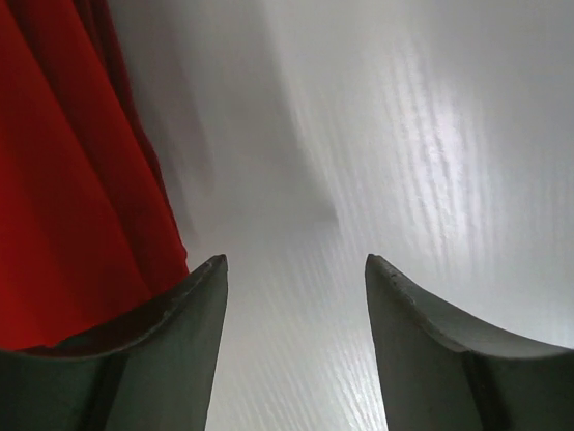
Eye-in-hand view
[request] What depth does the camera see the red cloth at (50, 174) at in inches? Format: JSON
[reply] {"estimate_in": 6.0}
[request] How far is point (204, 259) from me, looking through this camera in inches? Format: JSON
[reply] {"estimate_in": 6.9}
[request] Estimate the distance between the camera and point (357, 116). In inches, please. Format: JSON
[reply] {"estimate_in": 6.1}
[request] How far is point (239, 104) from the red cloth at (50, 174) in inches? Format: JSON
[reply] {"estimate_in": 2.9}
